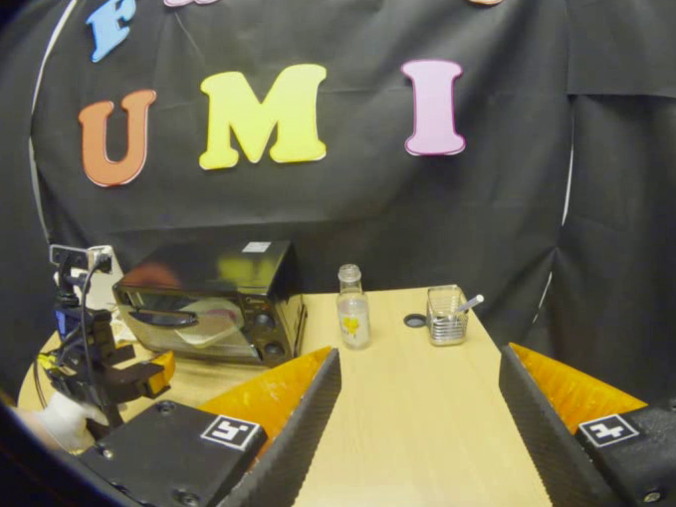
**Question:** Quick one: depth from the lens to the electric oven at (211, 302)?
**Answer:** 21.0 in.

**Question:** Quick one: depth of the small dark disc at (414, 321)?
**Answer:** 26.7 in.

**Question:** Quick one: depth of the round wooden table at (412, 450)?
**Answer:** 14.7 in.

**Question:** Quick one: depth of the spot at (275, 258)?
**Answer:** 25.4 in.

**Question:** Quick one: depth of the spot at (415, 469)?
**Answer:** 13.4 in.

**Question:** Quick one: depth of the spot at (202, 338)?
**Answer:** 22.1 in.

